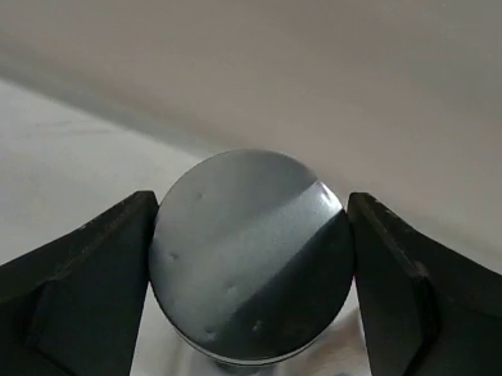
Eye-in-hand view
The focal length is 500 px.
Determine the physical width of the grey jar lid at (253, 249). Roughly 5.7 cm.
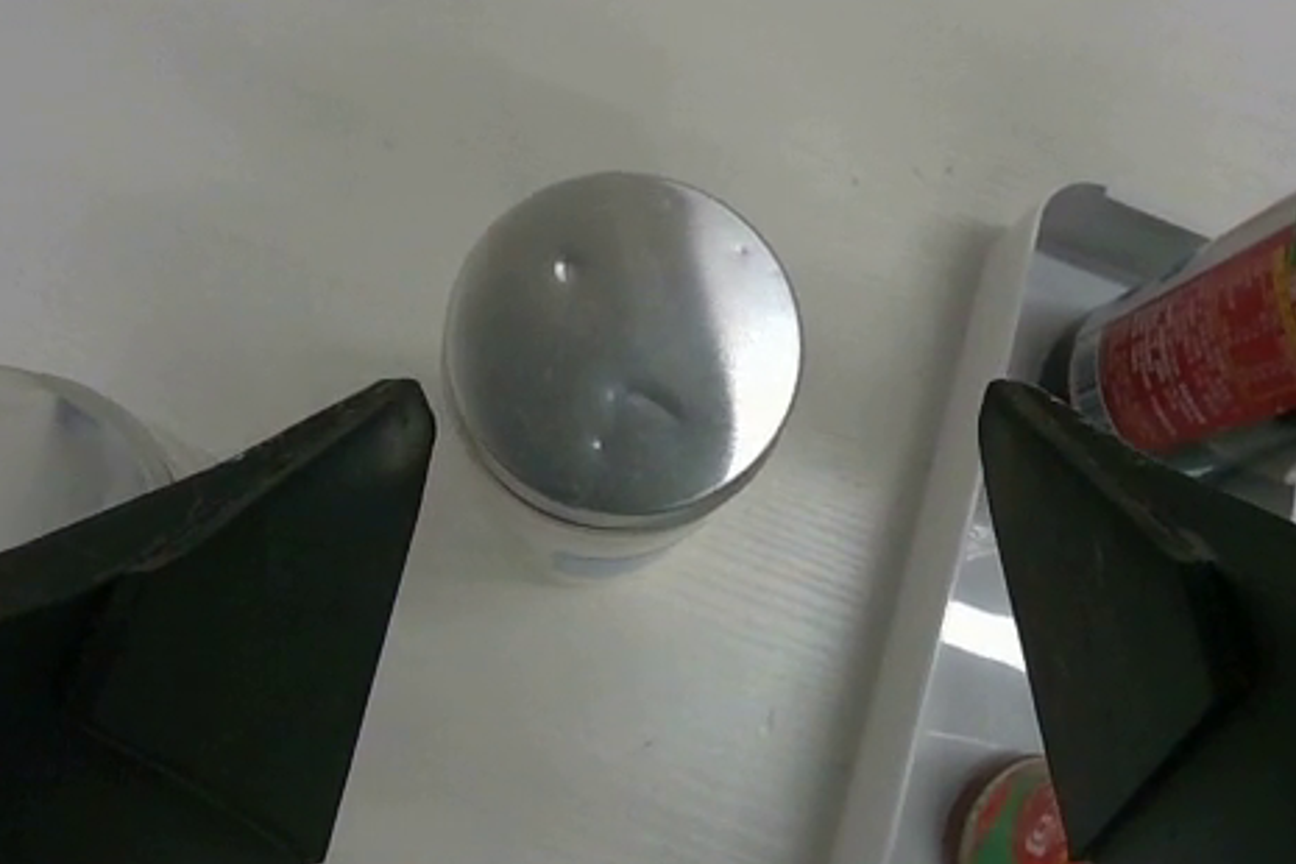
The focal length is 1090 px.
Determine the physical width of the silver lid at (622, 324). Roughly 5.6 cm.
